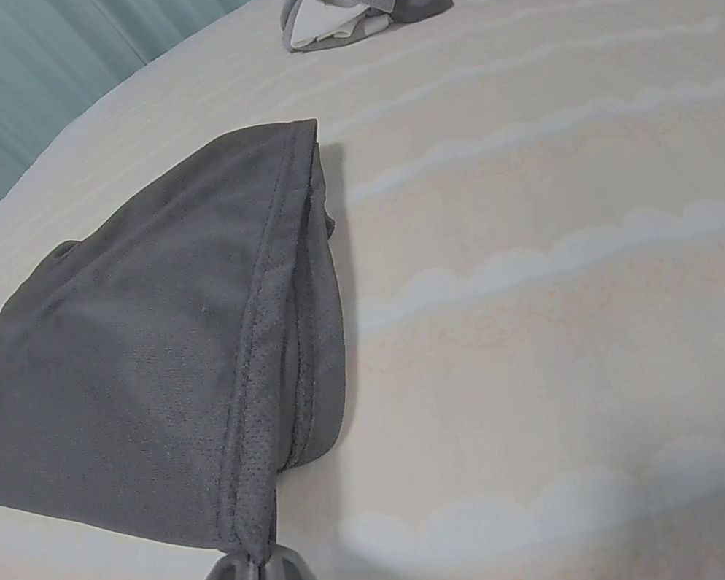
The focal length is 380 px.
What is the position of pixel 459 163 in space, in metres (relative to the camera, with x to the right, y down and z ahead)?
(0.045, -0.057, 0.177)

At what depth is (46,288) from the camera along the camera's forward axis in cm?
19.4

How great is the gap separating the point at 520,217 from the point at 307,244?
81 millimetres

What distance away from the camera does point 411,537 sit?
88 millimetres

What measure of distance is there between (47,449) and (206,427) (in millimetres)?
99

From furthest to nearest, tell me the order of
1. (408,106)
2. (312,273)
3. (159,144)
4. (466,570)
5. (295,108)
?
1. (159,144)
2. (295,108)
3. (408,106)
4. (312,273)
5. (466,570)

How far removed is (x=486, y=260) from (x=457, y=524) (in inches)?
3.43

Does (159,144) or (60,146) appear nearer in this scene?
(159,144)

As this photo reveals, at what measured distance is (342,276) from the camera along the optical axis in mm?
154

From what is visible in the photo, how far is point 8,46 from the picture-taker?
3.623 ft

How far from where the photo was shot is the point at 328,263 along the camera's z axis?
0.473 feet

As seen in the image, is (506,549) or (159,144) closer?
(506,549)

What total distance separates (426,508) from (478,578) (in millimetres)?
22

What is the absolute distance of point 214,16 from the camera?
1.29 metres

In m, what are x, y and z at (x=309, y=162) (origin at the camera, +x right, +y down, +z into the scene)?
(-0.022, -0.059, 0.173)

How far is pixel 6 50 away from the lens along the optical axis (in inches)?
43.84

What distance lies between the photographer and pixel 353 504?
97 mm

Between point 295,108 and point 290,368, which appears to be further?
point 295,108

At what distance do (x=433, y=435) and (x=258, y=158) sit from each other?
0.15 metres

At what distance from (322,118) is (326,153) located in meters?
0.05

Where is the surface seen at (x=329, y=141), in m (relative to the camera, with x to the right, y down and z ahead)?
(-0.017, -0.090, 0.229)

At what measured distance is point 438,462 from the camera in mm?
99

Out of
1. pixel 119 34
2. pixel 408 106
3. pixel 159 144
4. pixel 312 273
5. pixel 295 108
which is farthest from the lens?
pixel 119 34
